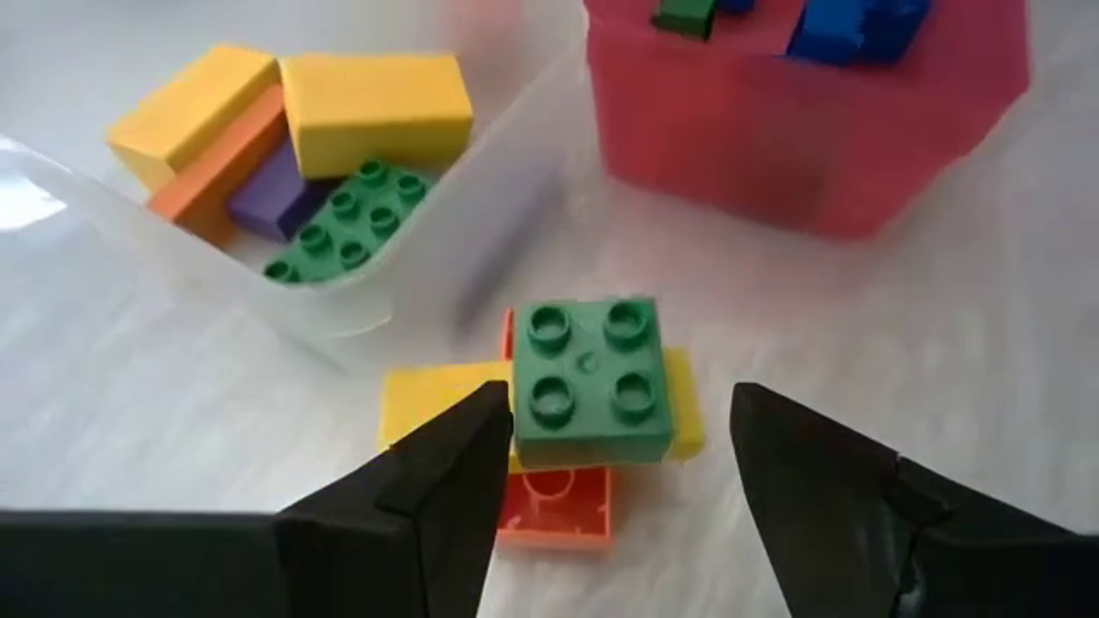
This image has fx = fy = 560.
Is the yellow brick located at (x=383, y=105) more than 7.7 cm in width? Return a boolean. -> False
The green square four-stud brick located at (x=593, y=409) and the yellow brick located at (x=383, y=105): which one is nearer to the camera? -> The green square four-stud brick.
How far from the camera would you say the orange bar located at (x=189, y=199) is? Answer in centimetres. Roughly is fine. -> 18 cm.
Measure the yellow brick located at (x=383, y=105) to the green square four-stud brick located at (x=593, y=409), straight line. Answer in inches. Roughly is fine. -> 5 in.
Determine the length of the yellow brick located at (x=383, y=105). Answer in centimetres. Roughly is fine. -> 6 cm.
